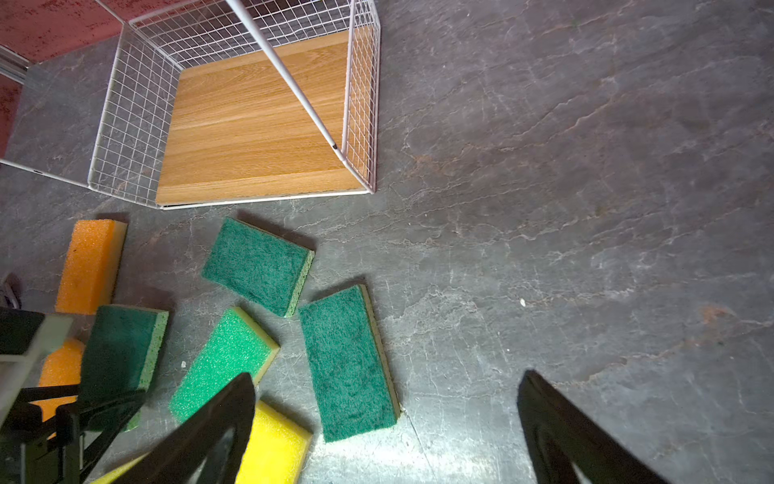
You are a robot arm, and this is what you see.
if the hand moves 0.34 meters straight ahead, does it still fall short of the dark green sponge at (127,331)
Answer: No.
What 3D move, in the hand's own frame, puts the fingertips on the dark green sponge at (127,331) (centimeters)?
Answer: left: 27.7, down: 13.5, forward: 16.3
